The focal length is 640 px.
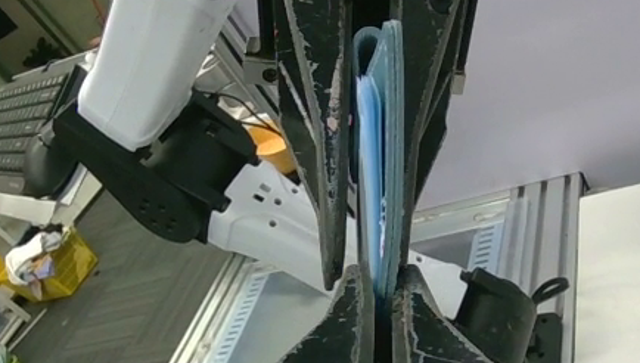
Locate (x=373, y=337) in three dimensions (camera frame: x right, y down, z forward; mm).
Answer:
(9, 25, 103)

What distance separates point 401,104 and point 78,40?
4.955 m

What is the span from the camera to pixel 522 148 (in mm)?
740

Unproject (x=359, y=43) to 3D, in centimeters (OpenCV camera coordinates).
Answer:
(1.1, -3.7, 17.4)

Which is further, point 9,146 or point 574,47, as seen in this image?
point 9,146

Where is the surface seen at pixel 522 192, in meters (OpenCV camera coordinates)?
(0.250, 0.014, 0.763)

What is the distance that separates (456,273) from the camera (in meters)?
0.485

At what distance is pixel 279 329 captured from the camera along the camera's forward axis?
84.5cm

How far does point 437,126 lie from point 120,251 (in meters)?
3.580

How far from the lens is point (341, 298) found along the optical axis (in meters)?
0.119

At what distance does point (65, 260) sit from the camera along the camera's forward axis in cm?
351.3

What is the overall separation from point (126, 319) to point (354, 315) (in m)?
3.006

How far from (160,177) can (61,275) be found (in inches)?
129.09

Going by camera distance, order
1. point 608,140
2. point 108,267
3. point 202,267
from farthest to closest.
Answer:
point 108,267 > point 202,267 > point 608,140

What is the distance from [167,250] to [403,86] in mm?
3209

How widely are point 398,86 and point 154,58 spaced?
0.856 ft

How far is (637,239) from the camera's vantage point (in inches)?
23.98

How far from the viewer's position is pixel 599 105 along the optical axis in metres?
0.669

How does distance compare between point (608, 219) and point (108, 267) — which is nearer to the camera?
point (608, 219)

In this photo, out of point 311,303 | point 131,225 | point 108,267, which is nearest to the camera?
point 311,303

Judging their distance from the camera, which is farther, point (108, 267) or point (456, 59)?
point (108, 267)

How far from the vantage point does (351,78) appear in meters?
0.174

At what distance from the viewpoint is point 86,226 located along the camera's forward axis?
4.300 meters
